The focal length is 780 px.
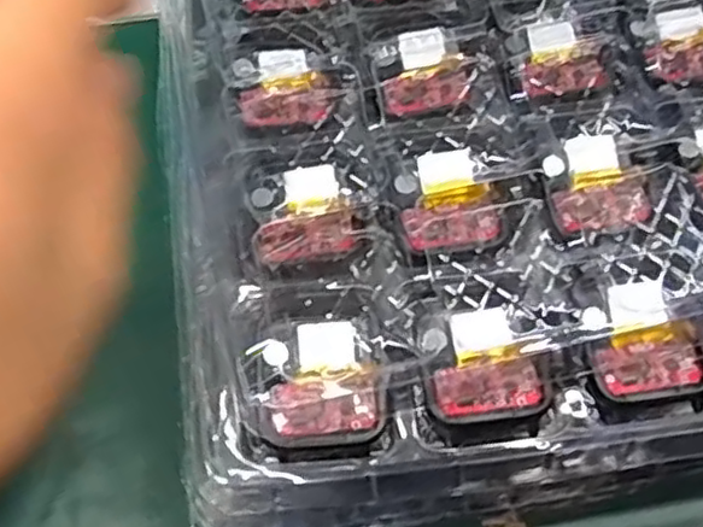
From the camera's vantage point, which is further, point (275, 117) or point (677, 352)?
point (275, 117)

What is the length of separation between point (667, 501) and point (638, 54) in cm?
17.7

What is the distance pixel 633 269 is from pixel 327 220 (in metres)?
0.096

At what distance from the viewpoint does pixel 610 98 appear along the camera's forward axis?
25.9cm

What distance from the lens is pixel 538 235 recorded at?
0.241m

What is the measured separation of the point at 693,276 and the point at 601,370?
4.3 cm

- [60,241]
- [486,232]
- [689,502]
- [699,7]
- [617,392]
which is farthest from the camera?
[689,502]

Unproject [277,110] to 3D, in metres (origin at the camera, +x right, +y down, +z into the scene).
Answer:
(-0.025, -0.053, 0.271)

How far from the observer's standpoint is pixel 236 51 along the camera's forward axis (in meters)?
0.272

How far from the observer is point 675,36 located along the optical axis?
279 millimetres

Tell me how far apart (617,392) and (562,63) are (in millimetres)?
122

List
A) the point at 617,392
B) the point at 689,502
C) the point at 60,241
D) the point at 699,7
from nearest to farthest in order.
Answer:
the point at 60,241, the point at 617,392, the point at 699,7, the point at 689,502

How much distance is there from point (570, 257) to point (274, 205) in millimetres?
95

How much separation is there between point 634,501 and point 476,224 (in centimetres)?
14.3

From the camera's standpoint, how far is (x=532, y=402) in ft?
0.736

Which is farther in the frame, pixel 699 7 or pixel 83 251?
pixel 699 7

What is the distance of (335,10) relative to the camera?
0.920 ft

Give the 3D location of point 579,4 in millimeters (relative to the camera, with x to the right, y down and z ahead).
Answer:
(85, -96, 282)

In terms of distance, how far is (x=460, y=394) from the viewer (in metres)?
0.225

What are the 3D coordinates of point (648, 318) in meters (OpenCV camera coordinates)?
(0.092, 0.017, 0.235)

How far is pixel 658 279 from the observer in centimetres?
23.4

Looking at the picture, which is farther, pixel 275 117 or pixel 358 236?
pixel 275 117

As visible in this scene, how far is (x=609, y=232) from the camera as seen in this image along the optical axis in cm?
24.1
